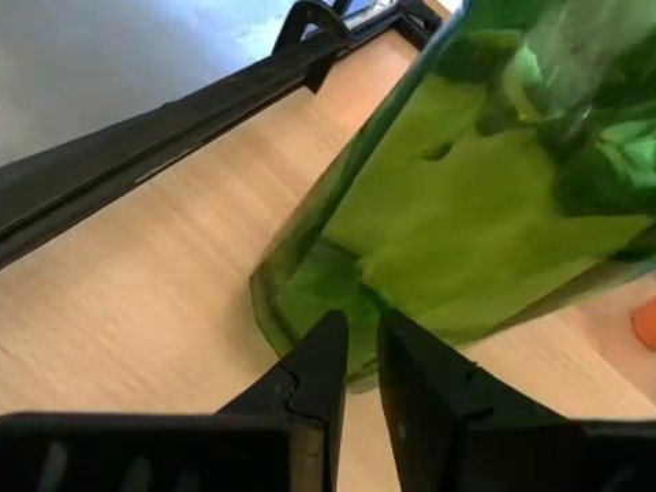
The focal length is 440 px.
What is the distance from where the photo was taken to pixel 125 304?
145 millimetres

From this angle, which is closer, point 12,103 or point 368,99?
point 368,99

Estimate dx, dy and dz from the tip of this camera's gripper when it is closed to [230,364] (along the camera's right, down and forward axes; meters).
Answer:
(-0.042, 0.020, 0.042)

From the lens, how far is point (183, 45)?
5.308ft

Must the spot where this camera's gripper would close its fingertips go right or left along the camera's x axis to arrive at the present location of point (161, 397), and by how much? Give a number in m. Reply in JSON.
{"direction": "left", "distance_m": 0.061}

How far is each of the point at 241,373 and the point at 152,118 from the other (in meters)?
0.099

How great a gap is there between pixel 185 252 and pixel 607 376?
0.731 feet

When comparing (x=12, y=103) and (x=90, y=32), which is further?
(x=90, y=32)

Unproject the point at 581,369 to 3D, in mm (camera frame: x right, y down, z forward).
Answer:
(131, 64, 228)

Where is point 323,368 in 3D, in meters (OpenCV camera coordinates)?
(-0.001, 0.020, 0.072)

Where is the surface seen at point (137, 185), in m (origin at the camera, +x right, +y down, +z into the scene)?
(-0.073, -0.023, 0.167)

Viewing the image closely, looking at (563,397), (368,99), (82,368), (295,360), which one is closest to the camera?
(295,360)

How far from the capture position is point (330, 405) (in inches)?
2.42

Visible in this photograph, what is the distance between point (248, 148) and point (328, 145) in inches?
1.78

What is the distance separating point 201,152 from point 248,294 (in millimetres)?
68

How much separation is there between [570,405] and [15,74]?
1.566 m

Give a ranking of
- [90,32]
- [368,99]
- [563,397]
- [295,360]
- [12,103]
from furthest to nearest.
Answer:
1. [90,32]
2. [12,103]
3. [368,99]
4. [563,397]
5. [295,360]

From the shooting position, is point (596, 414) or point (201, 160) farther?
point (596, 414)

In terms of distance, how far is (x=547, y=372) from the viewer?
0.709 ft

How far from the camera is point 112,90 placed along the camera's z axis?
138.1 centimetres

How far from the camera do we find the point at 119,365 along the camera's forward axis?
0.135m

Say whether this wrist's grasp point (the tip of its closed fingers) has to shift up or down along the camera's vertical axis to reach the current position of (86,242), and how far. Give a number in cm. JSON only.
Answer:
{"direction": "up", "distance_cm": 2.1}

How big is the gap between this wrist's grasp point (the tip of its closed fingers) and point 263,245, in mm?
83

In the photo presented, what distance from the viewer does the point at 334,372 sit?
0.071 meters

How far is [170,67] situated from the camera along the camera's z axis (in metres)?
1.534

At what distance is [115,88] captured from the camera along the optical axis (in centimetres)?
138.9

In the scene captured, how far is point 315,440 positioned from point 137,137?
0.141 m
